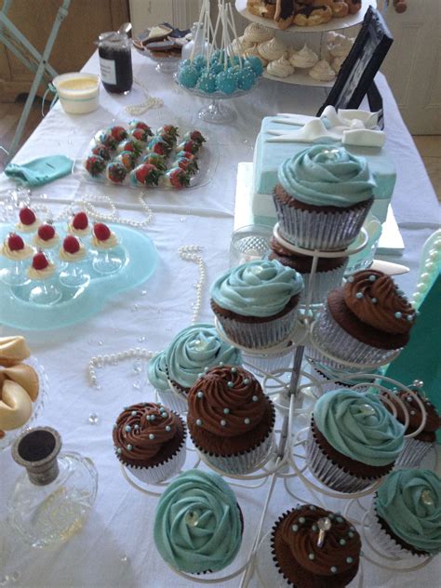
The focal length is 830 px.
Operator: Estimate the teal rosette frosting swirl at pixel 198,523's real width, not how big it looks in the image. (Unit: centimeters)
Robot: 6.3 cm
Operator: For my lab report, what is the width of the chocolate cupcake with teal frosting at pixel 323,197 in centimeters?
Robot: 7.3 cm
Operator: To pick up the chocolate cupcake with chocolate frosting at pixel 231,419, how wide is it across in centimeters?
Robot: 6.3 cm
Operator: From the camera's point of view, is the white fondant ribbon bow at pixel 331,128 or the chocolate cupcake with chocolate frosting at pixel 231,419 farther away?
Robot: the white fondant ribbon bow
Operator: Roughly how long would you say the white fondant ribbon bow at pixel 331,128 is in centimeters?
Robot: 12.9 cm
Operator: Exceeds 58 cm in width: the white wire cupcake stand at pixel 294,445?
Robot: no
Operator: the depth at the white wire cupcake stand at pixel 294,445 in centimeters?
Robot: 66.0 cm
